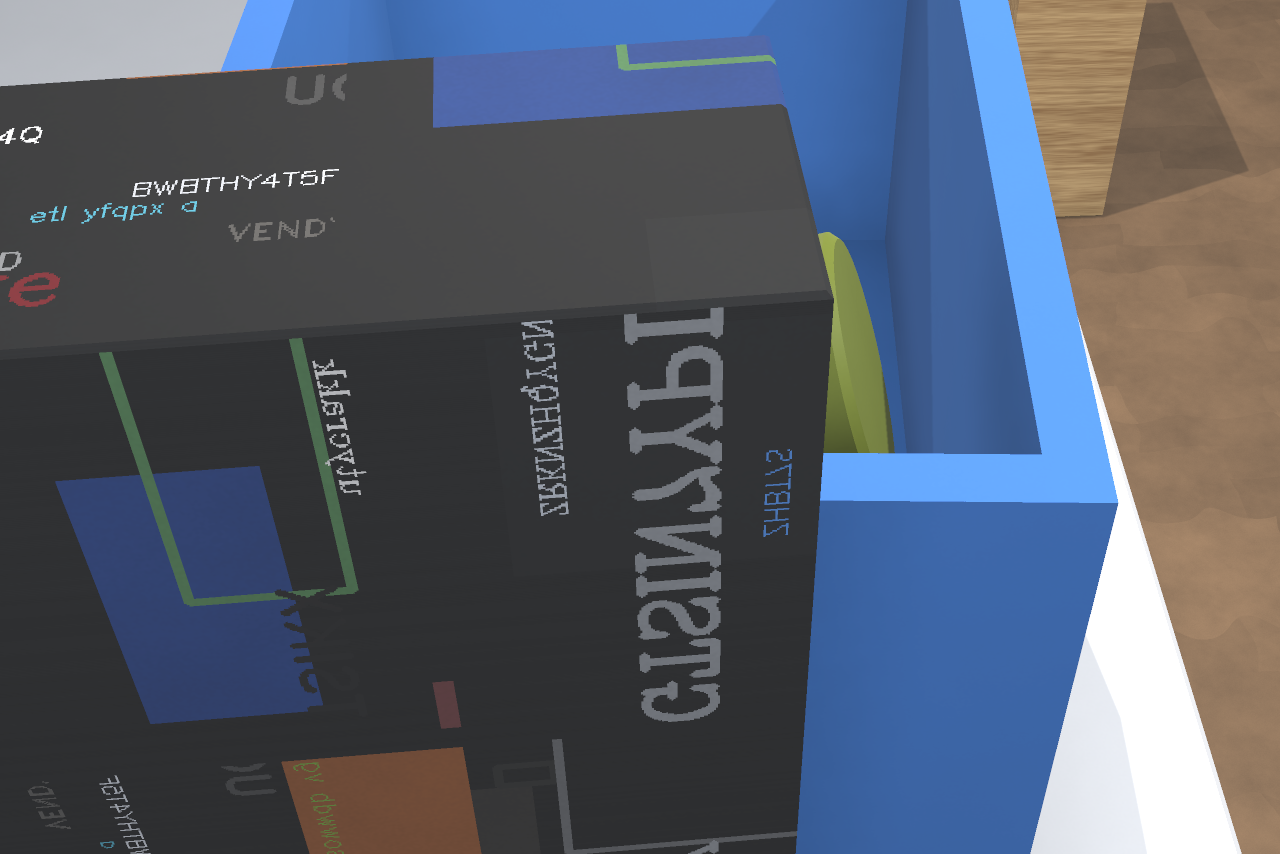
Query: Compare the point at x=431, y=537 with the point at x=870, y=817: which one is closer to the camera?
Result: Pretty sure it's the point at x=431, y=537.
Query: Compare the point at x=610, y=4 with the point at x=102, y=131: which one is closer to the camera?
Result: Pretty sure it's the point at x=102, y=131.
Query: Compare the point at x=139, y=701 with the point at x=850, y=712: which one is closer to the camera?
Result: Pretty sure it's the point at x=139, y=701.
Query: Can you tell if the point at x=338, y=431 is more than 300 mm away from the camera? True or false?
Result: false
